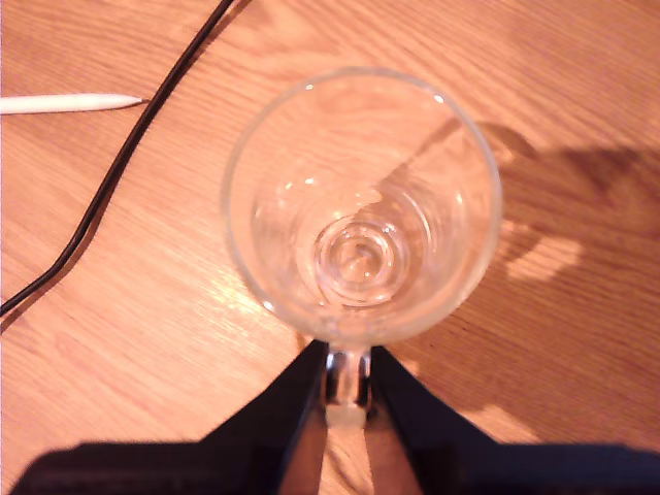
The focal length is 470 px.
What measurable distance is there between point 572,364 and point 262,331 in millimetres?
141

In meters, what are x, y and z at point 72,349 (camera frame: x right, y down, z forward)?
(-0.131, 0.051, 0.235)

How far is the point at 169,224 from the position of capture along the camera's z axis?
0.23 metres

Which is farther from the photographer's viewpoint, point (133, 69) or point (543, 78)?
point (133, 69)

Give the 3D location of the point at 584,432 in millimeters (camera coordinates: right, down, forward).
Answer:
(109, 81, 207)

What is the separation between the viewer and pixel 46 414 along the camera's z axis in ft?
0.77

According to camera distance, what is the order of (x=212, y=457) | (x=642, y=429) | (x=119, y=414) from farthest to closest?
(x=119, y=414)
(x=642, y=429)
(x=212, y=457)

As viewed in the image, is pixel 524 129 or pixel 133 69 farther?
pixel 133 69

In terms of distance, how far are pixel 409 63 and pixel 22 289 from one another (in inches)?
8.69

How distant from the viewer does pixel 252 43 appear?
22.6 cm

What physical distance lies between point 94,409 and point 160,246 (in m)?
0.09

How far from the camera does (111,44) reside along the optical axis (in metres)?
0.23

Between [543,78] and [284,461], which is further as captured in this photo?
[543,78]

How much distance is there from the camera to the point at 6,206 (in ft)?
0.79

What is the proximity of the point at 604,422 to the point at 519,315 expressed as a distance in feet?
0.19

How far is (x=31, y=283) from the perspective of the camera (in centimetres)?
23.7

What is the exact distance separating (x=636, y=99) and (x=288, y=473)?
21.6cm

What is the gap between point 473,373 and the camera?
0.697 ft

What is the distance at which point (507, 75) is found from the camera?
0.697 feet

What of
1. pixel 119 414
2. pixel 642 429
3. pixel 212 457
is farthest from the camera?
pixel 119 414

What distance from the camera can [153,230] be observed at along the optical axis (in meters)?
0.23

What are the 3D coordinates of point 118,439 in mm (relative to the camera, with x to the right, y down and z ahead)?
(-109, 97, 237)

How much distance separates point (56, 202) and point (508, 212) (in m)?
0.22
